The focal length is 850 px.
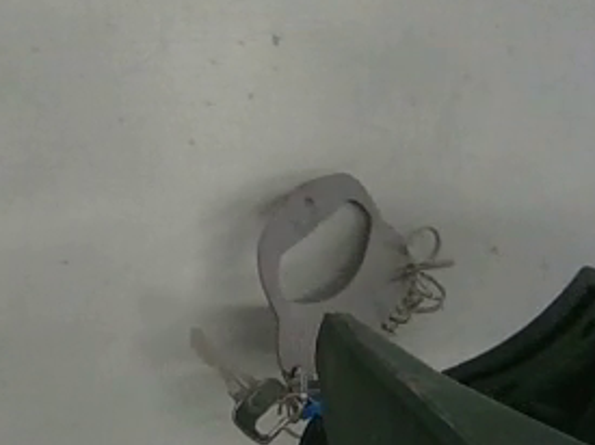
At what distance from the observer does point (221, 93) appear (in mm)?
398

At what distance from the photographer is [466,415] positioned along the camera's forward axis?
0.099m

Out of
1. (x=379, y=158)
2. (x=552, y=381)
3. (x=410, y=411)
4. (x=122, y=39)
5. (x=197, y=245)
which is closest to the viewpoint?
(x=410, y=411)

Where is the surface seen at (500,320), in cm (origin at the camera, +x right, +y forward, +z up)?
(11.6, 52.5, -5.8)

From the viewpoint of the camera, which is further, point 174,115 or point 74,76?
point 174,115

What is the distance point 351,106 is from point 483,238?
0.122 metres

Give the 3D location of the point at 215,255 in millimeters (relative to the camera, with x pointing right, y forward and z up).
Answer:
(-39, 400, -16)

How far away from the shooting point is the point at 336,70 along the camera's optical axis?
1.445ft

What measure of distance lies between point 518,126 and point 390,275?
129mm

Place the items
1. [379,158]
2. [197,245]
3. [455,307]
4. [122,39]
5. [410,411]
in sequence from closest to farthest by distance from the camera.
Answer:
[410,411] < [122,39] < [197,245] < [379,158] < [455,307]

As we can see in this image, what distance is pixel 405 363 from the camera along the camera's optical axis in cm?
11.8

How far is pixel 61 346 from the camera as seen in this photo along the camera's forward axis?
1.158 feet

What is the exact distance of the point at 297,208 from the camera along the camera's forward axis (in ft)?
1.405

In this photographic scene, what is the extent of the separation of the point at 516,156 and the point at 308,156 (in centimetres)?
15.4

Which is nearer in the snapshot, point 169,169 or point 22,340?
point 22,340

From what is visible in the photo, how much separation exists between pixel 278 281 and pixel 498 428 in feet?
1.077

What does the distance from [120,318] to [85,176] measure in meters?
0.065

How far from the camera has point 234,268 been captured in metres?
0.407

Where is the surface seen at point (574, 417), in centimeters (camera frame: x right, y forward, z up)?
(8.6, 28.6, -6.2)

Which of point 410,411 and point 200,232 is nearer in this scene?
point 410,411

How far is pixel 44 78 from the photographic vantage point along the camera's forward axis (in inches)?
13.54

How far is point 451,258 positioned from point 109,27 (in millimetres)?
237

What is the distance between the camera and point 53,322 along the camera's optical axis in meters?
0.350
